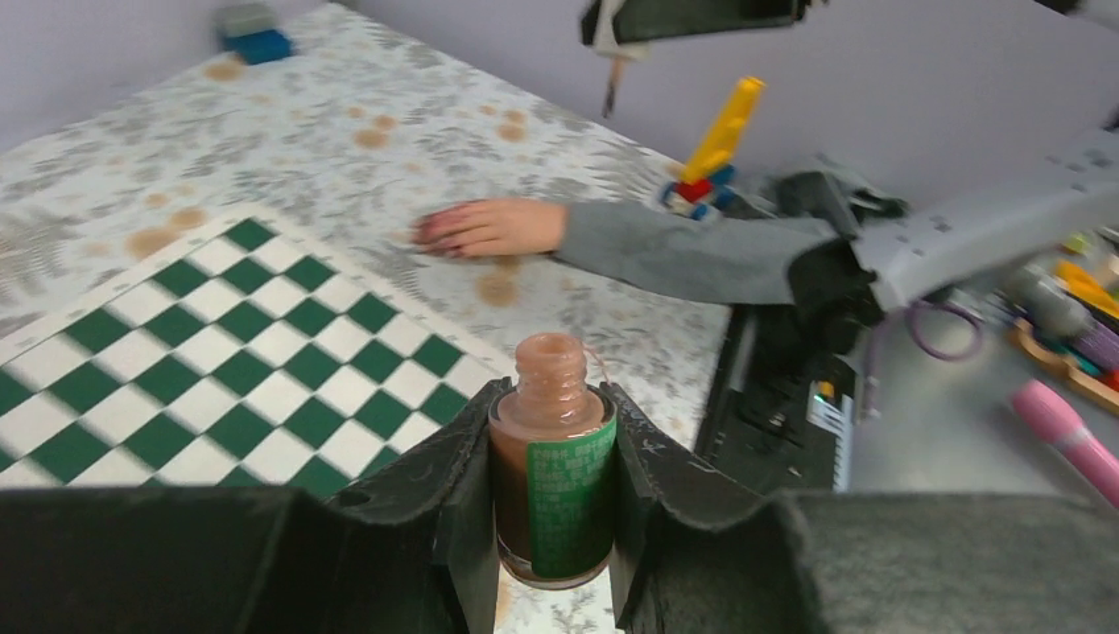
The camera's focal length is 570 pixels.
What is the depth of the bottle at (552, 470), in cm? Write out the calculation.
Actual size ≈ 4.9 cm
Edges: (552, 333), (552, 588)
Size in the image = 588 − 333 = 255 px
Distance from the camera = focal length × actual size / size in the image = 570 × 4.9 / 255 = 11.0 cm
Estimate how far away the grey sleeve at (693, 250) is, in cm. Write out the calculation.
Actual size ≈ 8.9 cm
Edges: (689, 299), (696, 222)
Size in the image = √((696 − 689)² + (299 − 222)²) = 77 px
Distance from the camera = focal length × actual size / size in the image = 570 × 8.9 / 77 = 65.9 cm
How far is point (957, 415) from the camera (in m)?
0.63
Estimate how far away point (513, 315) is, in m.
0.56
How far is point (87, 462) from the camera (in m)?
0.39
